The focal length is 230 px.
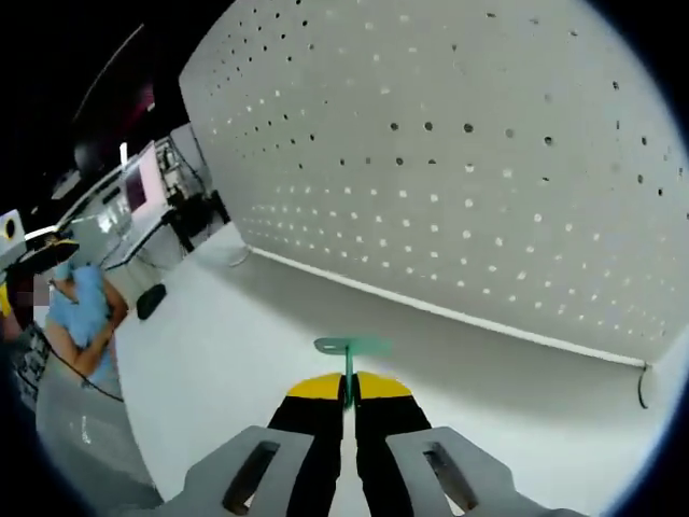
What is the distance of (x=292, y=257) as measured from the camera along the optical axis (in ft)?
1.103

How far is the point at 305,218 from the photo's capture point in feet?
0.837

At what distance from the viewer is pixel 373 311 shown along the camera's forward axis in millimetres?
248

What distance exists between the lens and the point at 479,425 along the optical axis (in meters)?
0.128

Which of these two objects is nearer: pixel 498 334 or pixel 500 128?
pixel 500 128

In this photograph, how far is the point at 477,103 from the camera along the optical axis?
0.296ft

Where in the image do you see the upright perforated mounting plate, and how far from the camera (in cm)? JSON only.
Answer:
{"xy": [486, 172], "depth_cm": 11.7}

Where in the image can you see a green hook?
(349, 350)

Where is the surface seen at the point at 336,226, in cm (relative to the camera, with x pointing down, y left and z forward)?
(-4.2, 1.3, 23.4)

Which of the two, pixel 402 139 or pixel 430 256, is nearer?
pixel 402 139

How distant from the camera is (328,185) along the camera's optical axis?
202 millimetres

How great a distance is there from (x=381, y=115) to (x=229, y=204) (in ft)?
1.046

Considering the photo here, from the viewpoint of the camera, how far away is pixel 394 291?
0.249 meters

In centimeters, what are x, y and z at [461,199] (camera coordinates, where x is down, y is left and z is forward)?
(-4.6, -7.8, 14.0)

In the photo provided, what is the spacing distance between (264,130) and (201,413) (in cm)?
31.7

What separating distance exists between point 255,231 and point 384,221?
0.807 ft

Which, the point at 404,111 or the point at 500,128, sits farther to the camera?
the point at 404,111

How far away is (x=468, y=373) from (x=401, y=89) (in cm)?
22.7

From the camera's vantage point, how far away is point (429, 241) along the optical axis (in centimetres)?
18.0

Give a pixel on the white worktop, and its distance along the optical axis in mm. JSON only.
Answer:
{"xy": [238, 376], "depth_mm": 213}
